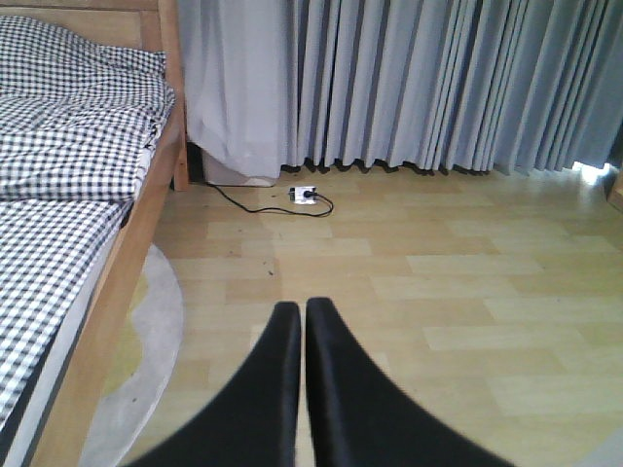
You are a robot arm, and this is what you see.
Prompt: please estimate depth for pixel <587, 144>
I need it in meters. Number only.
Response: 2.47

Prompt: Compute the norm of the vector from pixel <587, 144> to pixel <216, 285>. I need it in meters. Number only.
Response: 2.03

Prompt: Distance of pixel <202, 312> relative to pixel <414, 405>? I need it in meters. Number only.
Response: 1.45

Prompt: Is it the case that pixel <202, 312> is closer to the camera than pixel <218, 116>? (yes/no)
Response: yes

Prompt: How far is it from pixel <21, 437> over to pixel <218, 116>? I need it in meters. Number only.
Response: 1.56

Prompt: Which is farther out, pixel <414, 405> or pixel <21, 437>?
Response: pixel <21, 437>

